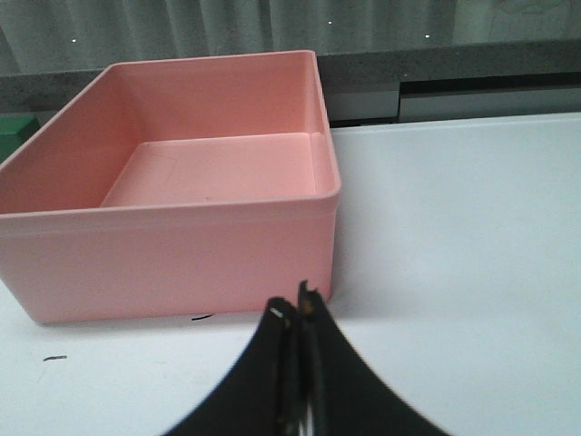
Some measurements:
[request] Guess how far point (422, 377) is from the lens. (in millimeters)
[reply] 274 millimeters
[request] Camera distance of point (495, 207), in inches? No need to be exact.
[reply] 16 inches
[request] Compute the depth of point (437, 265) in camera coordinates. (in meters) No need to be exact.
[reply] 0.35 meters
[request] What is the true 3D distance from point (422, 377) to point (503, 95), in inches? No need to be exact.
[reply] 17 inches
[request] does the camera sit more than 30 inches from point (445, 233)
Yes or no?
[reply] no
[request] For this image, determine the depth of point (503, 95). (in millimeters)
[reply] 561 millimeters
